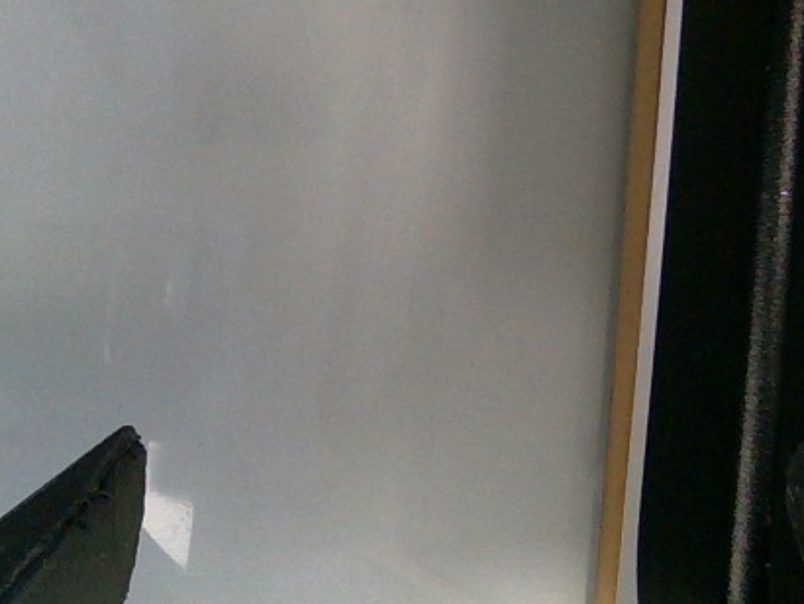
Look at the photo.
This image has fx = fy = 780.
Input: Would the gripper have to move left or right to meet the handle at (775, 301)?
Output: right
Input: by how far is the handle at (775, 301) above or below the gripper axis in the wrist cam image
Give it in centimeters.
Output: 2.6 cm up
